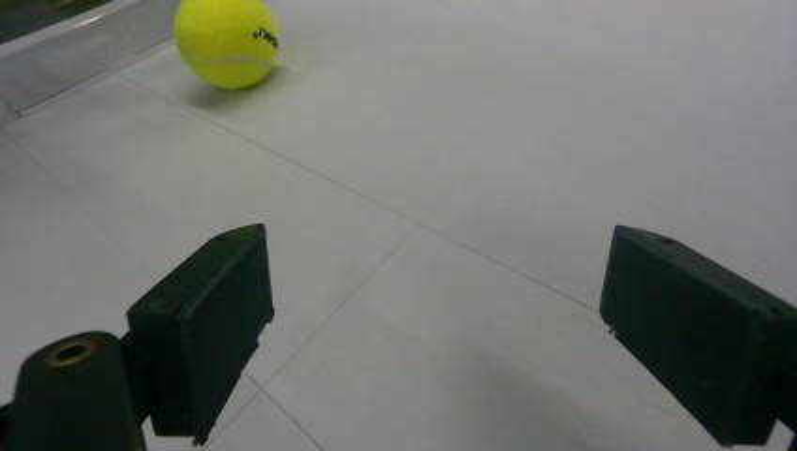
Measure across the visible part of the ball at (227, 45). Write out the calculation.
Physical size ≈ 6.3 cm
Edges: (177, 45), (277, 45)
Apparent size = 277 - 177 = 100 px
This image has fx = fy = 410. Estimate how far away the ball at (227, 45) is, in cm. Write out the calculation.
Depth = focal length · physical size / apparent size = 410 · 6.3 / 100 = 25.8 cm
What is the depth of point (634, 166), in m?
0.194
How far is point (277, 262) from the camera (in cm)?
18.7
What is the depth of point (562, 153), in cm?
20.7
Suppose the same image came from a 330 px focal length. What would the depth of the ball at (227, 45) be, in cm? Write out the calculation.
Depth = focal length · physical size / apparent size = 330 · 6.3 / 100 = 20.8 cm
